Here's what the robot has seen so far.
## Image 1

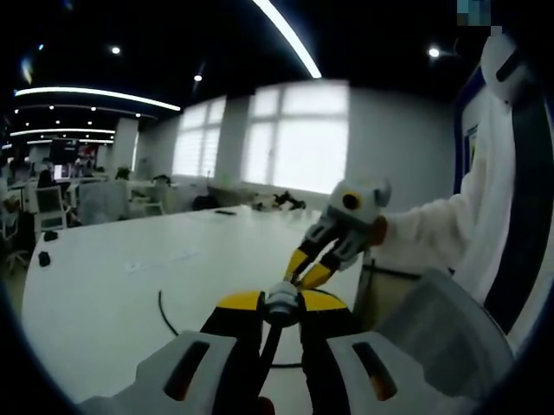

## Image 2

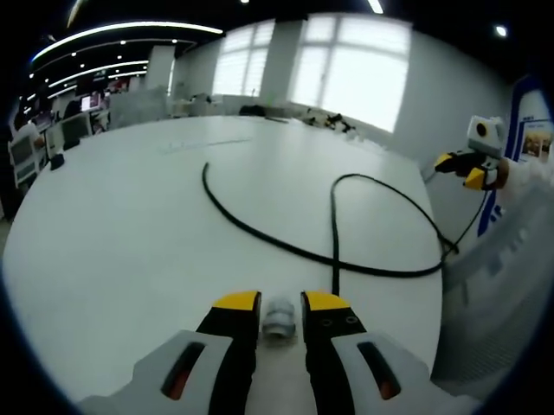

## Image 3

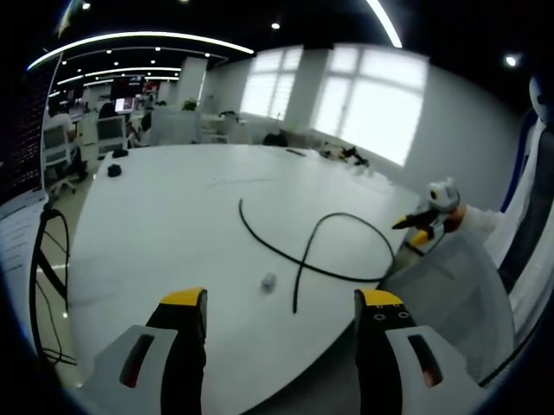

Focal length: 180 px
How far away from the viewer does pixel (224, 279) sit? 0.29 m.
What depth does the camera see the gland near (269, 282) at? 0.31 m.
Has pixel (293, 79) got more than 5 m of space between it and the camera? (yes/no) No.
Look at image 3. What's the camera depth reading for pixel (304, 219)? 0.55 m.
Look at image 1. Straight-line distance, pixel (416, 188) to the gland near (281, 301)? 2.46 m.
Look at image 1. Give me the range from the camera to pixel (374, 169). 2.07 m.
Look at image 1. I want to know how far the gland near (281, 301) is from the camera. 0.09 m.
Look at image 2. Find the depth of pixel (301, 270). 0.17 m.
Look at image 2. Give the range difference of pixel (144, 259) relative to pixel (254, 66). -2.42 m.
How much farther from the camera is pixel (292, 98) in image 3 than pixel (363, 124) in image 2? 0.91 m.
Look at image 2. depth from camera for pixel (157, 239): 0.15 m.
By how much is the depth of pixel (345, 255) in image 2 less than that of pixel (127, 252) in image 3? 0.07 m.
